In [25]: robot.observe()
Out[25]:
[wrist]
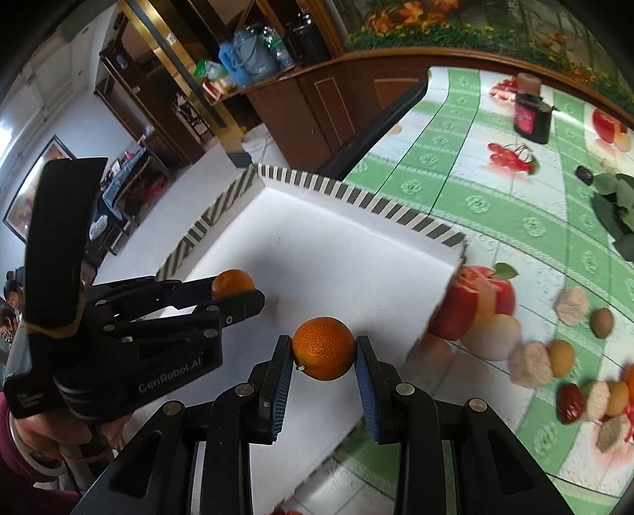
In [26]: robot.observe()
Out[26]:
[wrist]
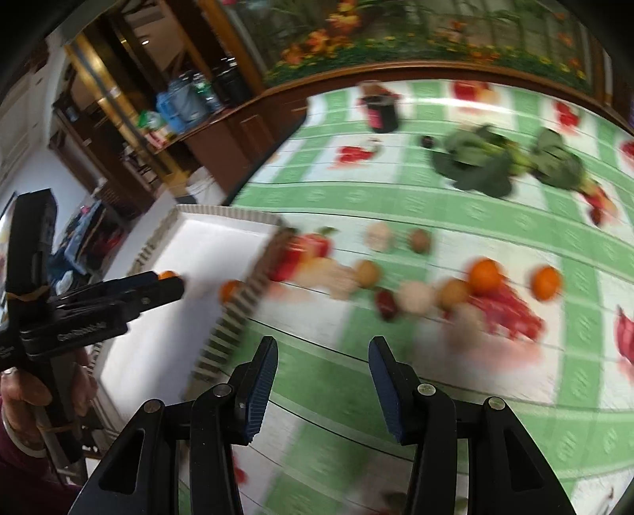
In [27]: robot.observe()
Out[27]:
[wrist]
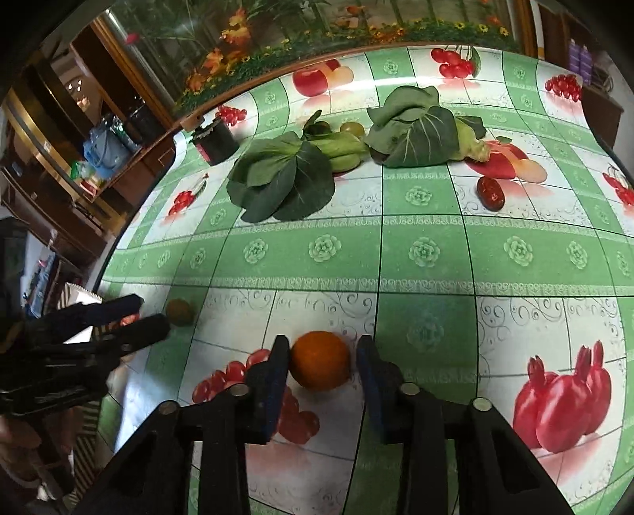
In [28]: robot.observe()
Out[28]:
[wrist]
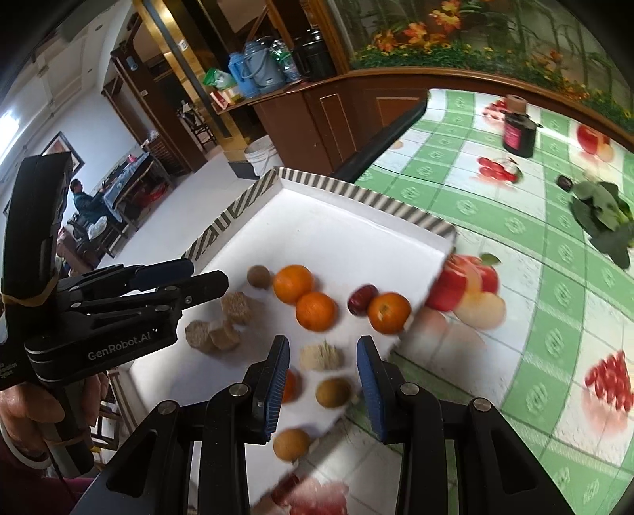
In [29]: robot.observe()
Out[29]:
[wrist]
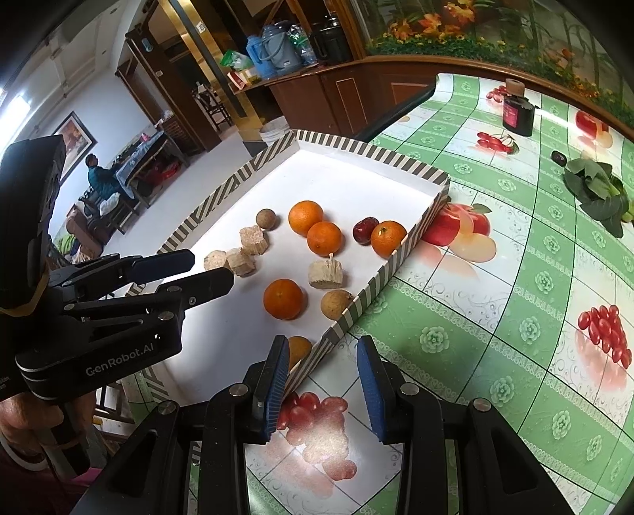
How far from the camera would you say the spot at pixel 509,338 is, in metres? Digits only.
0.138
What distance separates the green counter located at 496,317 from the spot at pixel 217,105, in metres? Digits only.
4.665
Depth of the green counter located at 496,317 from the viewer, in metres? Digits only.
0.150
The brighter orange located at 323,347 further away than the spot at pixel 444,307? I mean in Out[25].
Nope
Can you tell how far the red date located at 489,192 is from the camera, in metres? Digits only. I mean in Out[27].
0.133
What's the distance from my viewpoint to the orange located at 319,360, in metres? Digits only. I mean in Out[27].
0.109
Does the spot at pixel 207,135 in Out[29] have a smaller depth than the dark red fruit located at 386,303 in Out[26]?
Nope
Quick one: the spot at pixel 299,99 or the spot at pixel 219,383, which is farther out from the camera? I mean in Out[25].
spot at pixel 299,99
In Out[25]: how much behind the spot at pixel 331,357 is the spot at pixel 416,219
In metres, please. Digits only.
0.053
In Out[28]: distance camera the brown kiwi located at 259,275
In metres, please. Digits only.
0.227
